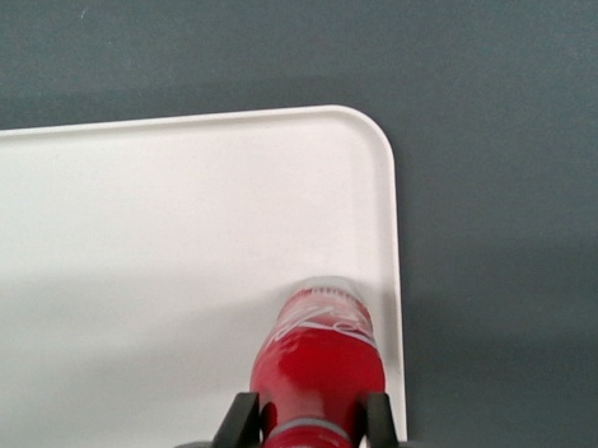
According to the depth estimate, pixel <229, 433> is 4.9in from the camera.
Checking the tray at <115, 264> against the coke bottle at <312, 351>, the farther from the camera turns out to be the tray.
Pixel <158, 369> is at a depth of 12.4in.
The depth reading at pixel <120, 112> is 11.7in.
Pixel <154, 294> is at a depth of 12.1in.
